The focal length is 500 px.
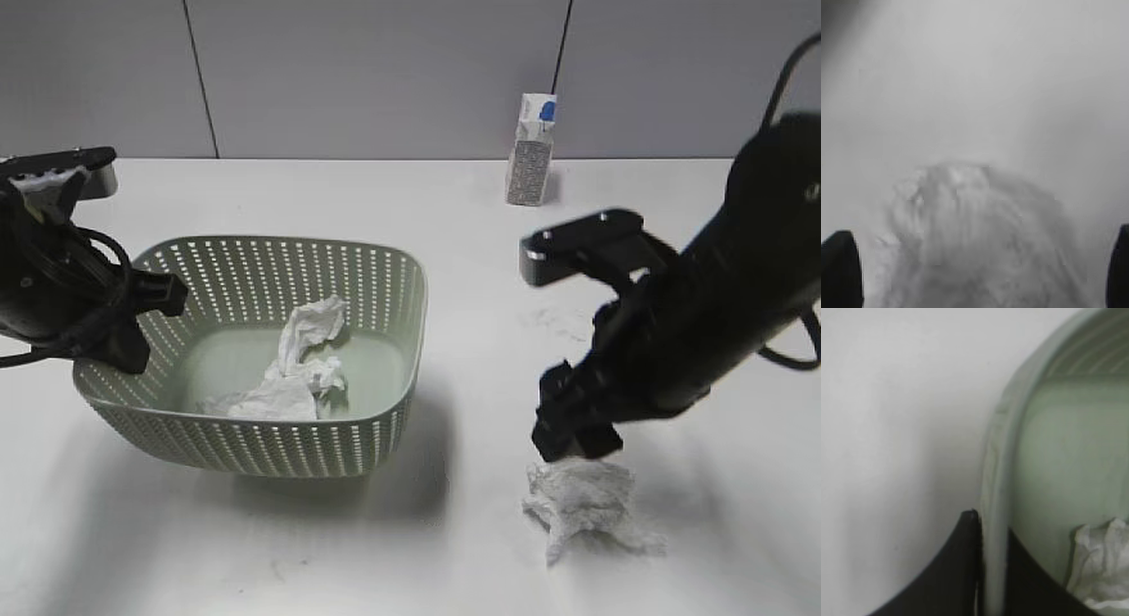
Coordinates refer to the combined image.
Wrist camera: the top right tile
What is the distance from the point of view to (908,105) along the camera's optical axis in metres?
0.183

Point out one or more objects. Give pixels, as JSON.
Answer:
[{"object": "loose wad", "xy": [979, 277]}]

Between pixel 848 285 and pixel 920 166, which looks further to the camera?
pixel 920 166

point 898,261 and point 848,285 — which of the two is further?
point 898,261

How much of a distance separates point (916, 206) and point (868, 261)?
2.8cm

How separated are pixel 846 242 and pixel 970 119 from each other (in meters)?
0.080

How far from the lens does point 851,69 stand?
0.185 metres

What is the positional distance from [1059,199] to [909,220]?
5.6 cm

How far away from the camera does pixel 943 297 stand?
0.600ft

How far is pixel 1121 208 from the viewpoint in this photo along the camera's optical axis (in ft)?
0.566

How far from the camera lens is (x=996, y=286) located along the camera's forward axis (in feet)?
0.591

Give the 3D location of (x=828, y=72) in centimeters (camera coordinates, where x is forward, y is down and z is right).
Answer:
(18.7, -3.0, -5.4)

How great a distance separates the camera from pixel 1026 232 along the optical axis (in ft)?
0.585

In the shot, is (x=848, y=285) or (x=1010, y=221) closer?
(x=848, y=285)

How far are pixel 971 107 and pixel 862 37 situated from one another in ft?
0.155

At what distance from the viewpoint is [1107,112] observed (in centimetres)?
17.1

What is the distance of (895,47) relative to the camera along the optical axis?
0.182 metres

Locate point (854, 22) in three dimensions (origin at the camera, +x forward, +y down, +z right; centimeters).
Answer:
(18.4, -4.7, -4.3)
